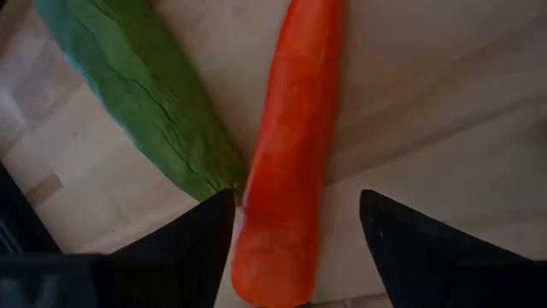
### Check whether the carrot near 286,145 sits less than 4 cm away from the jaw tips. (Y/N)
Y.

